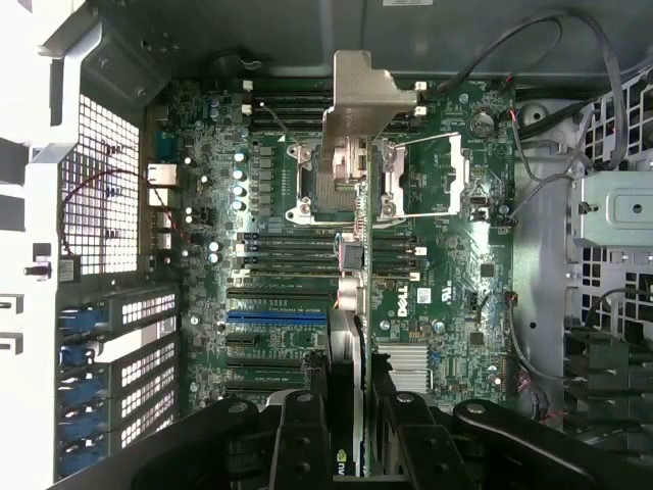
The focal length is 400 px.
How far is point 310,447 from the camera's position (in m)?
0.08

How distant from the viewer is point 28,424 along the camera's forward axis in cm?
20.0

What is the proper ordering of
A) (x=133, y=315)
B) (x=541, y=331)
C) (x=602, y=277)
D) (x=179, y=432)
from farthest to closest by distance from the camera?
(x=541, y=331) > (x=602, y=277) > (x=133, y=315) > (x=179, y=432)

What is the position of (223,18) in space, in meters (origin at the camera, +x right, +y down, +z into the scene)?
(-0.067, -0.153, 0.263)

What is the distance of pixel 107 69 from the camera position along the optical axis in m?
0.24

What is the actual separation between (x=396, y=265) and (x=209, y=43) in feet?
0.74

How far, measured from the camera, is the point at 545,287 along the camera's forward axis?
350 mm

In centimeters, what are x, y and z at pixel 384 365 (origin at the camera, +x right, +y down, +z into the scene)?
(2.1, 4.1, 14.0)

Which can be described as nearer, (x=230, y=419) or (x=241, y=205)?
(x=230, y=419)

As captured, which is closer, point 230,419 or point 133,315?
point 230,419

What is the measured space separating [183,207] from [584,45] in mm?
332

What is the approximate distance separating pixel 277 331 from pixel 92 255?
156 millimetres

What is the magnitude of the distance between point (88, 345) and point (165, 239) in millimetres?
115

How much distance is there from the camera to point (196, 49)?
0.30 meters

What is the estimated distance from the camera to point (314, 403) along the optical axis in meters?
0.11

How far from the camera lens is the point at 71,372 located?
23.2cm

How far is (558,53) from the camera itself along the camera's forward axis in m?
0.29

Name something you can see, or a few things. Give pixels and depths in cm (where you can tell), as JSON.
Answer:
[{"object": "gpu", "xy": [348, 296]}, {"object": "CPU socket", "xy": [389, 182], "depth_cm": 33.5}]
